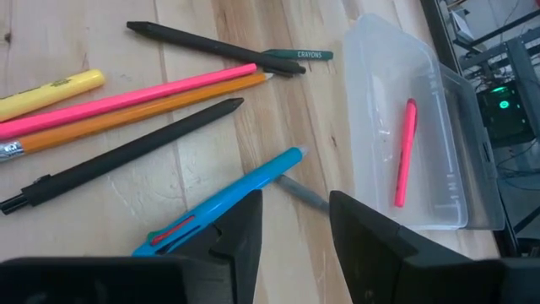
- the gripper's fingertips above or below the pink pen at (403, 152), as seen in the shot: Below.
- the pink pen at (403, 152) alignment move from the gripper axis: Right 135 millimeters / down 47 millimeters.
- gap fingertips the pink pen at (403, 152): 233 millimeters.
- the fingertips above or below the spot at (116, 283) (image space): Above.
